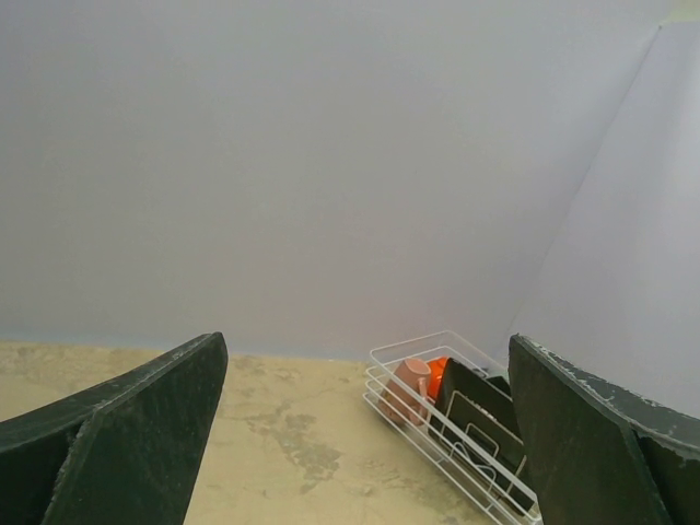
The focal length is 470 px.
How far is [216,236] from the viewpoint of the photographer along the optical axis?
33.44 inches

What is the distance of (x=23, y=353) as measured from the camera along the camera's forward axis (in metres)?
0.774

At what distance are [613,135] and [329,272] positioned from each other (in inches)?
28.27

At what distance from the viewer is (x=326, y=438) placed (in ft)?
2.667

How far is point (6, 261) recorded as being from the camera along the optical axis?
75.9 centimetres

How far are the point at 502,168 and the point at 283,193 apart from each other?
471mm

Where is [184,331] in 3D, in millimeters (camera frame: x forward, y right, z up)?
(906, -307, -130)

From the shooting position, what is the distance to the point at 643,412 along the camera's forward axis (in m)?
0.080

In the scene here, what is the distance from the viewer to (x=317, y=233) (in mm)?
912

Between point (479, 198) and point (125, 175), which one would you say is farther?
point (479, 198)

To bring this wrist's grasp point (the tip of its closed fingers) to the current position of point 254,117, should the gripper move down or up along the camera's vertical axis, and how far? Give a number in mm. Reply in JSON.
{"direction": "up", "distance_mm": 261}

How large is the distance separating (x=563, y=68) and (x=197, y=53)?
2.307 feet

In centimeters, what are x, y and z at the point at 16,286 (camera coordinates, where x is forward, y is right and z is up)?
(77.8, -52.0, -3.7)

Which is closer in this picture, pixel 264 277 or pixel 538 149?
pixel 264 277

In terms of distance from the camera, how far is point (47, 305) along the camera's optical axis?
806 mm

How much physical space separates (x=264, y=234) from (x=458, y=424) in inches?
18.70

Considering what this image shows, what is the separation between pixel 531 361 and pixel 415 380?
2.505ft

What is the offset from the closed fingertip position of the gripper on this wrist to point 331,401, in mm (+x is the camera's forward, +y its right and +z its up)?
(757, -38, -241)

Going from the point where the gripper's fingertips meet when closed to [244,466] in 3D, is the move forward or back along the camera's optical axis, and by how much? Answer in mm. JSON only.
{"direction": "forward", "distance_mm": 557}

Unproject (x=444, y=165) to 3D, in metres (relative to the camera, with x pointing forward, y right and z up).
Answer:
(0.939, 0.192, 0.195)

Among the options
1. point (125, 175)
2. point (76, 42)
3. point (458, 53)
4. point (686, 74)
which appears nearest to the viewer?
point (76, 42)

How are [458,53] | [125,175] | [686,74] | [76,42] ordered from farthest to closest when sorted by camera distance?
[686,74]
[458,53]
[125,175]
[76,42]

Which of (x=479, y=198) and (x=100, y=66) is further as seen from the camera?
(x=479, y=198)

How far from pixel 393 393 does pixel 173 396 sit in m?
0.803

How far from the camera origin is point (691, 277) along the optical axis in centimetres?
83.0

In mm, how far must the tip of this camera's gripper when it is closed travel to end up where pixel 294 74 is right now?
711

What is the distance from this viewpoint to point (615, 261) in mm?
976
